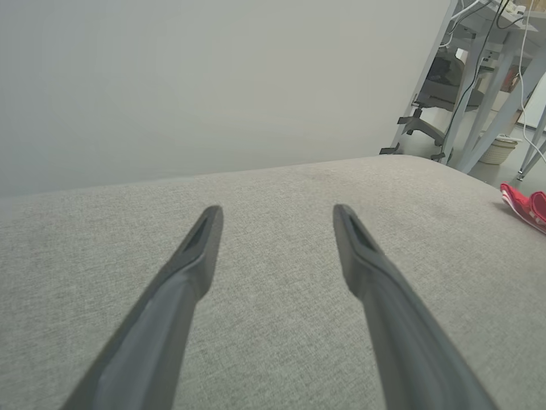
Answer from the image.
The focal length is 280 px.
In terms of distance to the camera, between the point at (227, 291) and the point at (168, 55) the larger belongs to the point at (168, 55).
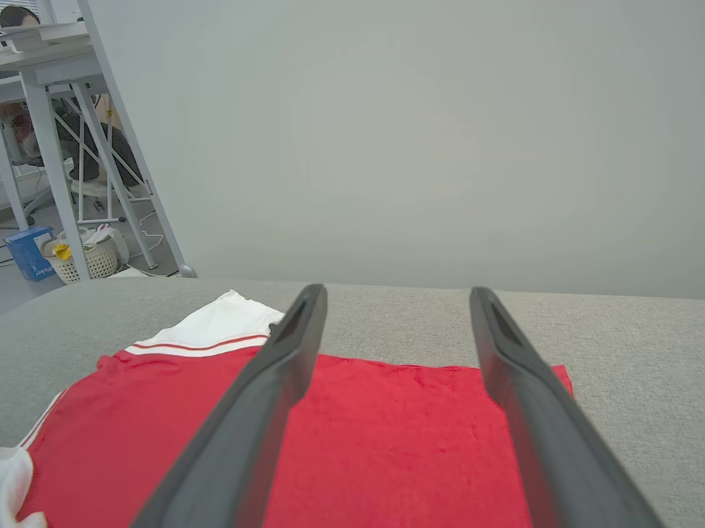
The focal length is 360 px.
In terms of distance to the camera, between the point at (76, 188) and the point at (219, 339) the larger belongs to the point at (76, 188).
